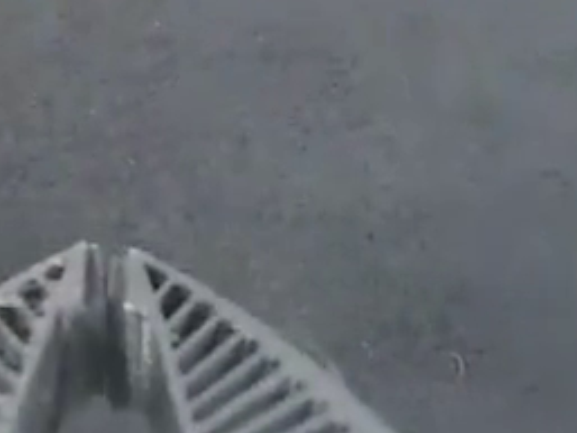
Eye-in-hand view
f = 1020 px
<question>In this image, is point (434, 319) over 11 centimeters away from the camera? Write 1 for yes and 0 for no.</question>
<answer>1</answer>
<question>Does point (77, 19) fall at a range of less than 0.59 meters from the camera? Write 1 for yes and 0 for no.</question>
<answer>1</answer>
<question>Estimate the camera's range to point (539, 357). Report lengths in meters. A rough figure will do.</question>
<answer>0.21 meters</answer>
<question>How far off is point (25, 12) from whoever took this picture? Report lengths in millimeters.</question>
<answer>249 millimeters</answer>
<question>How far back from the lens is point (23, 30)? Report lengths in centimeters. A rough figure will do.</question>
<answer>25 centimeters</answer>
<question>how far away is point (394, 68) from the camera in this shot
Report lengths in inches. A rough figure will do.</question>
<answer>9 inches</answer>
